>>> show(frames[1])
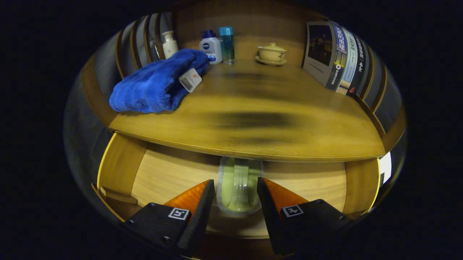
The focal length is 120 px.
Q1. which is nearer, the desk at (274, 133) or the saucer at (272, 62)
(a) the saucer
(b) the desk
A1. b

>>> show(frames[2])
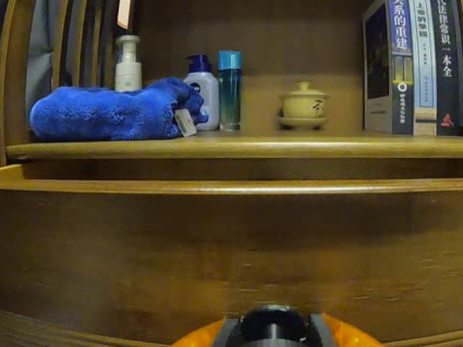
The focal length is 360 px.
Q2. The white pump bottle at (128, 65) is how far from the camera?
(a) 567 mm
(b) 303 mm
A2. a

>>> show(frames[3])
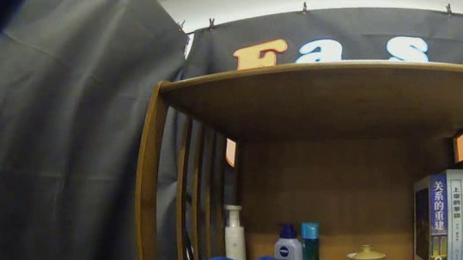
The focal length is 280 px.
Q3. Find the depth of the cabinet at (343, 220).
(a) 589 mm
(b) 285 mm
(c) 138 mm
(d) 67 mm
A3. a

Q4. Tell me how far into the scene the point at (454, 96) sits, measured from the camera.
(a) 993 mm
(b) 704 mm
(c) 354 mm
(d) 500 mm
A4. c

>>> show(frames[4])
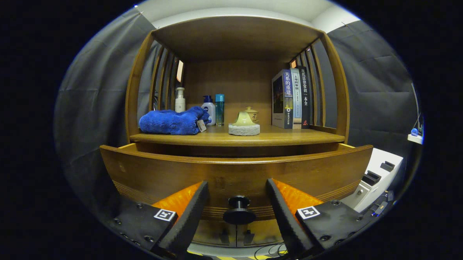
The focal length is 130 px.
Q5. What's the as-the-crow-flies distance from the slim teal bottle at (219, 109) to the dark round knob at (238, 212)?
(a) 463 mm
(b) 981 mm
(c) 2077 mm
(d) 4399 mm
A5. a

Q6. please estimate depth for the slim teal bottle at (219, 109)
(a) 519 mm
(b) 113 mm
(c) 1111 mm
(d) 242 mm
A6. a

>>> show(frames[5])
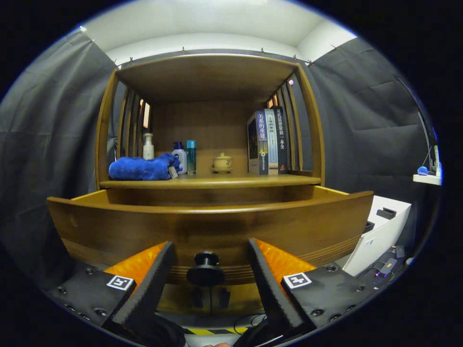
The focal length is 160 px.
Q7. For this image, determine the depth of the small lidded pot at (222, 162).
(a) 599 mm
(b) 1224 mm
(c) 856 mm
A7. a

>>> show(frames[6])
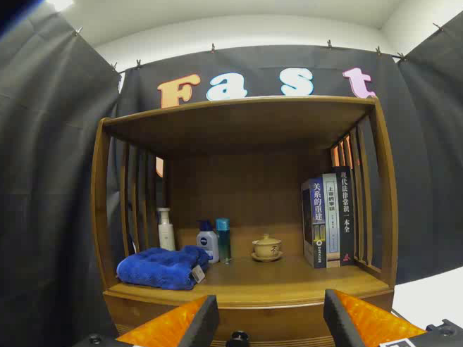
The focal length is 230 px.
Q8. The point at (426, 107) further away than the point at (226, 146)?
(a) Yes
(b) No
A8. a

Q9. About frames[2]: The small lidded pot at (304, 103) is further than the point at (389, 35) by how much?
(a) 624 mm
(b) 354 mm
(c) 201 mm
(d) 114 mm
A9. d

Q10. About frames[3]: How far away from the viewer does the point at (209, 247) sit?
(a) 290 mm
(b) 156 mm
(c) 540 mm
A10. c

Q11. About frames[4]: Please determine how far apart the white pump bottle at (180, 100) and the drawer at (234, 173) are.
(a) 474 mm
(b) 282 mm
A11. a

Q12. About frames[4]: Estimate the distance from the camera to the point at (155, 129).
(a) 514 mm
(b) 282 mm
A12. b

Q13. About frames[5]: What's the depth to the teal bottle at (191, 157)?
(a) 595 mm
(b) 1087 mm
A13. a

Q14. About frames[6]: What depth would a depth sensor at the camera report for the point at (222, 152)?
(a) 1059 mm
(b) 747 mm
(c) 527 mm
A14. b

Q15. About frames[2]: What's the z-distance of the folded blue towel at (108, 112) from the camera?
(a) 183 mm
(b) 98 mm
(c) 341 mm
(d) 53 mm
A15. c

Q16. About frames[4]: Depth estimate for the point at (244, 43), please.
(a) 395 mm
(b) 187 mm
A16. a

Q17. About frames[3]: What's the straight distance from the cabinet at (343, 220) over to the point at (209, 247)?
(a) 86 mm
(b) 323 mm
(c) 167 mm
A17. b

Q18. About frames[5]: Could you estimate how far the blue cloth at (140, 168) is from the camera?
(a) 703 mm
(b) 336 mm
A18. b

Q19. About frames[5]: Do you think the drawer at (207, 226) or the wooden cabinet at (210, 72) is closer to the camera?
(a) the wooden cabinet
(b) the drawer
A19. b

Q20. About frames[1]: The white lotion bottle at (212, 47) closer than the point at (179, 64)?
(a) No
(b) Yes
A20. a

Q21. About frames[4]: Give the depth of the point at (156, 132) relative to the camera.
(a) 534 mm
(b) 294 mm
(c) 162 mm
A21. b

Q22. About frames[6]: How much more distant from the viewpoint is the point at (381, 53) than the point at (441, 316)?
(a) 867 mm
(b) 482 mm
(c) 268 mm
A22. a

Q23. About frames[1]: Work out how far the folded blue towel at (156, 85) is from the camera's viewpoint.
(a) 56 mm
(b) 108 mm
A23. b

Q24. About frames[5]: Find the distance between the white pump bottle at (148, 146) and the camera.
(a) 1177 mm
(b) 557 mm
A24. b

